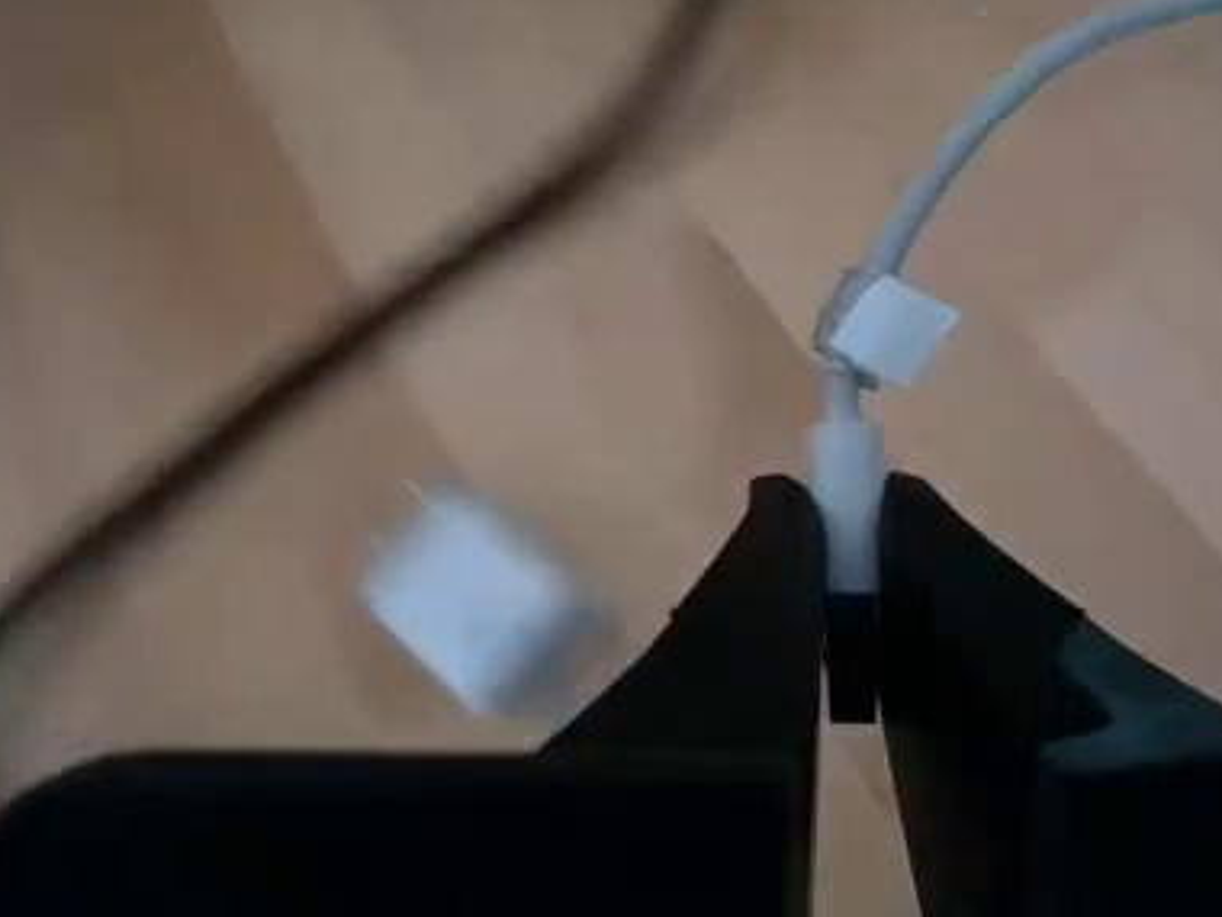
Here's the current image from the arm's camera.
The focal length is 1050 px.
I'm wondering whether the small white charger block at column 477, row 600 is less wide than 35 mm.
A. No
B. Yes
A
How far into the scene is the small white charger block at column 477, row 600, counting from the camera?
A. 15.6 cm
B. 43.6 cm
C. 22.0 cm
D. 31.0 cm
C
